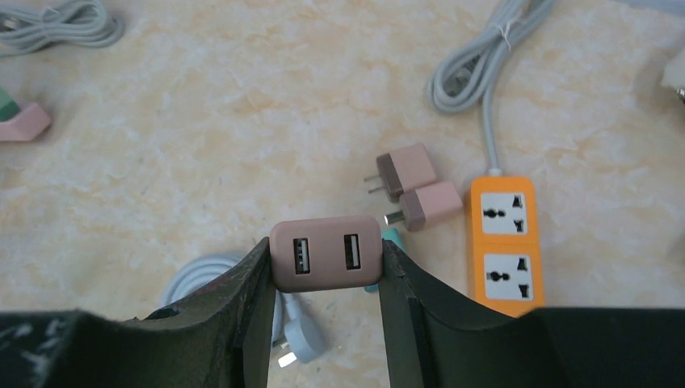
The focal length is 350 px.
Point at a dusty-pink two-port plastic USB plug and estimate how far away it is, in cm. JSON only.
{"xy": [326, 250], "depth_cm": 12.2}
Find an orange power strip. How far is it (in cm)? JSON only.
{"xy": [505, 262], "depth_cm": 26.6}
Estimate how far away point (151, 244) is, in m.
0.360
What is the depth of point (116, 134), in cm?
41.0
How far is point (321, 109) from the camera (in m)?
0.369
